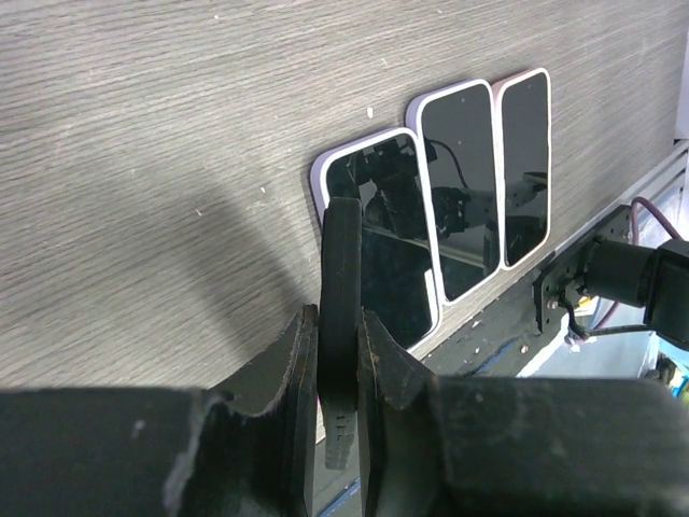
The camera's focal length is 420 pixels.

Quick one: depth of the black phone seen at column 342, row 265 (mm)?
134

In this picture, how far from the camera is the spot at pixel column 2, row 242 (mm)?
153

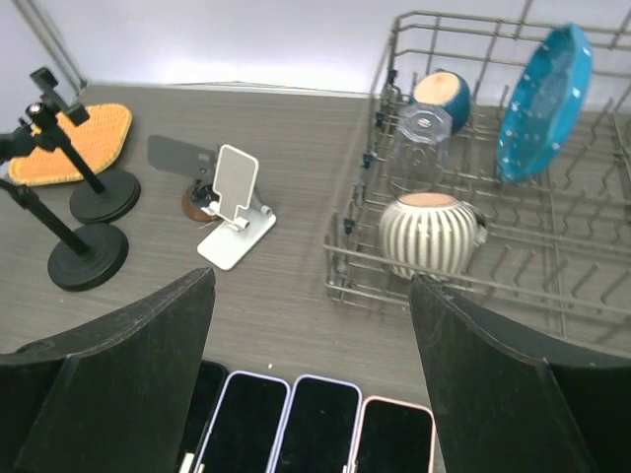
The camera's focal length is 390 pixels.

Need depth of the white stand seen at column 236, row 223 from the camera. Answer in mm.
503

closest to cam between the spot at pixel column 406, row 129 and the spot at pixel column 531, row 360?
spot at pixel column 531, row 360

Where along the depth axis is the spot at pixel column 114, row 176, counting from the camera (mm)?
636

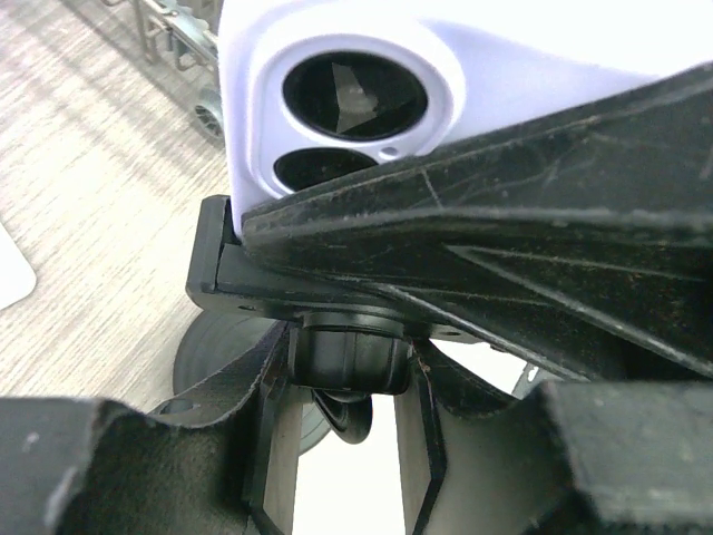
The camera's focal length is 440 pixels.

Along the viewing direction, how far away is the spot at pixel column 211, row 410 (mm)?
69

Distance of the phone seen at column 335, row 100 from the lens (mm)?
51

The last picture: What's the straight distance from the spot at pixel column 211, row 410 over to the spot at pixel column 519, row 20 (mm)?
66

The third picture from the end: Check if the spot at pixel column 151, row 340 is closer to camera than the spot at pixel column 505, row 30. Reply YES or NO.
YES.

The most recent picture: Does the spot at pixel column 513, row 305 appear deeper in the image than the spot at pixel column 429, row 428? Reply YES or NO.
YES.

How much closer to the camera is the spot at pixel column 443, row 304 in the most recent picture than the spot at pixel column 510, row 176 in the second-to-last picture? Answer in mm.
410

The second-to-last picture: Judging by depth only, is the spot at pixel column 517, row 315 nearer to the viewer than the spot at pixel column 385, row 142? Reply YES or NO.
YES.

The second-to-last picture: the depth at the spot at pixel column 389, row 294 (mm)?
479

